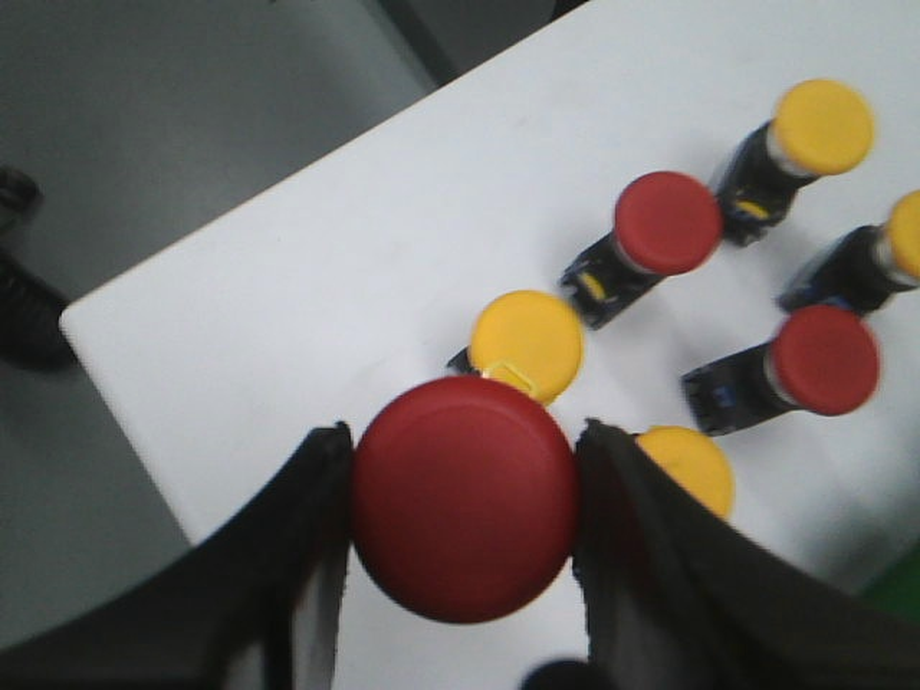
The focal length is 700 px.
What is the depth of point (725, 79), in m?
0.352
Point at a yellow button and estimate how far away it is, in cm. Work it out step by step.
Location: (525, 344)
Opposite edges: (479, 317), (579, 364)
Size in pixels = √((579 − 479)² + (364 − 317)²) = 110 px
Real size ≈ 3.6 cm
Distance from the camera = focal length × real size ÷ size in pixels = 700 × 3.6 ÷ 110 = 22.9 cm
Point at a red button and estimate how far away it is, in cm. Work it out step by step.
Location: (465, 480)
Opposite edges: (465, 377), (465, 621)
Size in pixels = 621 − 377 = 244 px
Real size ≈ 3.8 cm
Distance from the camera = focal length × real size ÷ size in pixels = 700 × 3.8 ÷ 244 = 10.9 cm
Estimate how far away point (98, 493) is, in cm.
102.9
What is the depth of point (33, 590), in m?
0.984
